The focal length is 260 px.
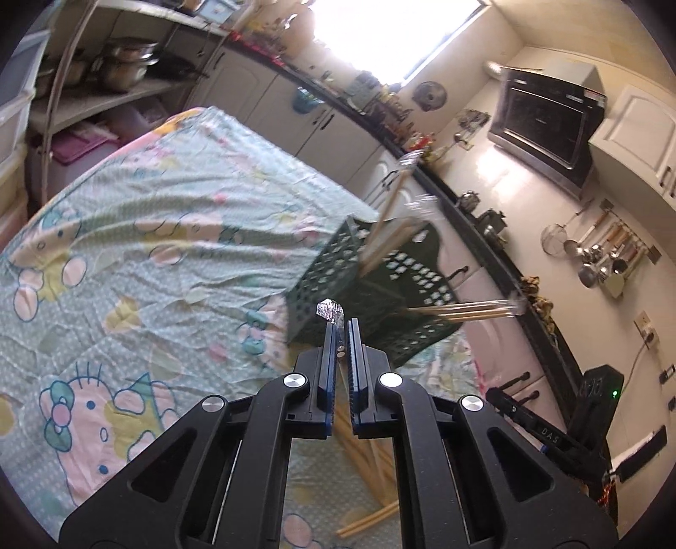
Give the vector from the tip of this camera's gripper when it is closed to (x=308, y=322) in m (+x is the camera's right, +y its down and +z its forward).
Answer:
(-0.026, 0.014, 0.106)

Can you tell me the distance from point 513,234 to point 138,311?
151.1 cm

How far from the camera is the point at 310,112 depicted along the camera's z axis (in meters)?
1.374

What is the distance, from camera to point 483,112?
1.618m

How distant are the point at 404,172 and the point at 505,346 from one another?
0.604m

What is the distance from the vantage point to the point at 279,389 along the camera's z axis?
7.2cm

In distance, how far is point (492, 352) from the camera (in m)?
0.577

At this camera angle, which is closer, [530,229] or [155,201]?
[155,201]

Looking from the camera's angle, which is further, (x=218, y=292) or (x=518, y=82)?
(x=518, y=82)

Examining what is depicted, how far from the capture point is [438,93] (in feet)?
5.753

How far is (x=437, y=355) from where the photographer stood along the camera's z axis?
1.377 feet

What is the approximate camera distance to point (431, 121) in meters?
1.931

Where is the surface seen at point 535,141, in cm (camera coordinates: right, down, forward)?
(114.0, -73.6, 103.4)

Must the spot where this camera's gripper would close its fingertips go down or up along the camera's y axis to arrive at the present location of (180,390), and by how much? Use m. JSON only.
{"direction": "down", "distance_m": 0.053}

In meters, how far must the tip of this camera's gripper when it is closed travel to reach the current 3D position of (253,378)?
0.113

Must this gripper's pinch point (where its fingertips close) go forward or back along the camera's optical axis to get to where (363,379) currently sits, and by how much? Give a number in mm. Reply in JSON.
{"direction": "back", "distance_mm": 49}

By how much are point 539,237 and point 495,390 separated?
1.208 meters

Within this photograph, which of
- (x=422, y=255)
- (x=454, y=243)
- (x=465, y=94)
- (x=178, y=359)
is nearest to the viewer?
(x=178, y=359)

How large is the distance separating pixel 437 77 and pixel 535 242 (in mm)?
1647

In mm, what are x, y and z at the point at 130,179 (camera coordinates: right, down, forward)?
(-251, -109, 228)

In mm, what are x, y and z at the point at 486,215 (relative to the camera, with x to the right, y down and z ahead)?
(770, -279, 1165)

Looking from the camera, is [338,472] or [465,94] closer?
[338,472]

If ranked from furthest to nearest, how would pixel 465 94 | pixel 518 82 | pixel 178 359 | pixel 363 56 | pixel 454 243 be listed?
pixel 465 94 → pixel 363 56 → pixel 518 82 → pixel 454 243 → pixel 178 359

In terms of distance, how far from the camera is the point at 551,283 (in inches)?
35.55

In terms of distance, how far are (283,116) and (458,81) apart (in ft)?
5.326

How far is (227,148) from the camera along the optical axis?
0.430 m

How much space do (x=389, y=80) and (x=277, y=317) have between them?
227.1 centimetres
